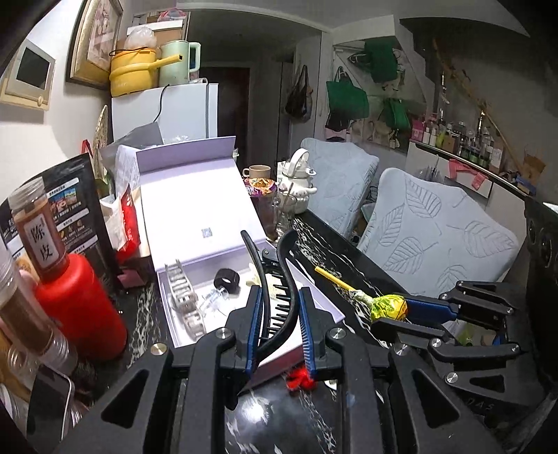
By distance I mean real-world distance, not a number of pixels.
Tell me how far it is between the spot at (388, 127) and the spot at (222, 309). 2.57 metres
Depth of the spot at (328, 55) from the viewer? 1.43 metres
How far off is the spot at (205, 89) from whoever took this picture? 0.76 metres
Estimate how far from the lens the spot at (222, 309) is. 0.34 metres
